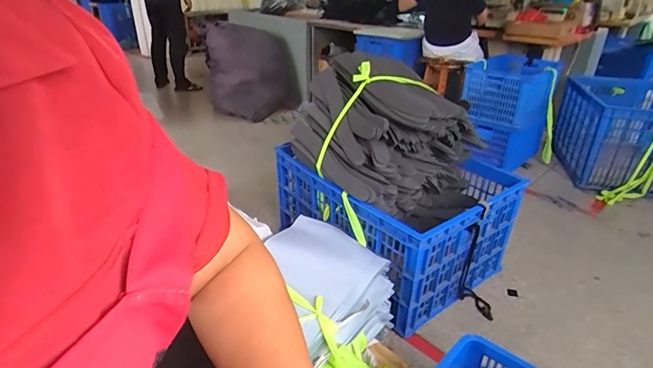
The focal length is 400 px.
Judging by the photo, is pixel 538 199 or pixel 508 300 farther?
pixel 538 199

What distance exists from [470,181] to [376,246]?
527 millimetres

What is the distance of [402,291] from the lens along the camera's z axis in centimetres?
127.7

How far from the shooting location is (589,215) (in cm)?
201.1

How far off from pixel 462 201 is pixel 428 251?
1.655 feet

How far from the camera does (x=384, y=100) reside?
131.3 centimetres

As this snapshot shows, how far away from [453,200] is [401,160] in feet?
1.37

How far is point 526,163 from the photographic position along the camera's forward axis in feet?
8.12

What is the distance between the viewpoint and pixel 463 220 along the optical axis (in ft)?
4.17

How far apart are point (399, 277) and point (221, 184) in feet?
3.38

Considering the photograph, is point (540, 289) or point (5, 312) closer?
point (5, 312)

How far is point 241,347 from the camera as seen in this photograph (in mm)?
305

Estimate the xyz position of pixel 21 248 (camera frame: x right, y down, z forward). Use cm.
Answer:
(-11.8, 2.5, 15.5)

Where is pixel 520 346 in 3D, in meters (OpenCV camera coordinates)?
(0.634, 0.531, 1.307)

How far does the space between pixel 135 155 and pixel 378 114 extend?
1.15 meters

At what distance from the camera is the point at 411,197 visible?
1433 mm

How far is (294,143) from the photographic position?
1.48 metres

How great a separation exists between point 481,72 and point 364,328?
1712mm

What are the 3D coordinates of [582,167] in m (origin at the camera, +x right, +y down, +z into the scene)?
(1.586, -0.101, 2.470)

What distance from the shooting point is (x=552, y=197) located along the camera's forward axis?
2.15m

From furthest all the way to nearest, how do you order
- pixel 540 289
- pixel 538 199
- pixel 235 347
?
pixel 538 199
pixel 540 289
pixel 235 347

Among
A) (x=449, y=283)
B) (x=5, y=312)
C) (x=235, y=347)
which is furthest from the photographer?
(x=449, y=283)

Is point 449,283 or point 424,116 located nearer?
point 424,116
